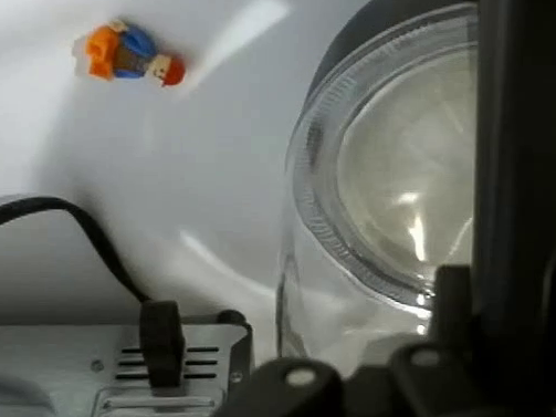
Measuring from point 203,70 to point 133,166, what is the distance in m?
0.06

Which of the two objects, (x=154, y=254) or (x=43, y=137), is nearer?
(x=43, y=137)

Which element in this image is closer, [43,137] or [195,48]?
[195,48]

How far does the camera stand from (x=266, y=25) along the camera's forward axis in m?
0.34

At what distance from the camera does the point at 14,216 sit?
39.6cm

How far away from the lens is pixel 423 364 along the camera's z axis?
0.12m

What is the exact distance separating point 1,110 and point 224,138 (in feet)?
0.31

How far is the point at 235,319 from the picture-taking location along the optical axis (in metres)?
0.45

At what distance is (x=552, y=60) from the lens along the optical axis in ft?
0.40

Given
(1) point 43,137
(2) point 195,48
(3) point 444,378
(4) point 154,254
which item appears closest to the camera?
(3) point 444,378

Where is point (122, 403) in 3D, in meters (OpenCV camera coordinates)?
(-0.071, 0.091, 0.393)

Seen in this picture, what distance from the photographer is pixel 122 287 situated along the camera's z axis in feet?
1.44

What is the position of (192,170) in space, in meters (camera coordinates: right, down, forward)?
(-0.038, -0.017, 0.388)

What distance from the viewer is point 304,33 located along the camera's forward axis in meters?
0.34

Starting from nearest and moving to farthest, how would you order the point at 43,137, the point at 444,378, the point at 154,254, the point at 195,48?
the point at 444,378, the point at 195,48, the point at 43,137, the point at 154,254

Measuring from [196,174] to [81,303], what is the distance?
111mm

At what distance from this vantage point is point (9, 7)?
33.8 centimetres

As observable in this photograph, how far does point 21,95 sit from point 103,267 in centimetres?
10.2

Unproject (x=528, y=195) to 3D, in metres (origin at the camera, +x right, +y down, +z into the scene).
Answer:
(0.039, -0.002, 0.122)

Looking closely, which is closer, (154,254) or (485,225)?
(485,225)

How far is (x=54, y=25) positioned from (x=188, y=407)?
0.18 meters

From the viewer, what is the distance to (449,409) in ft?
0.34

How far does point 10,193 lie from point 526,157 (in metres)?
0.33
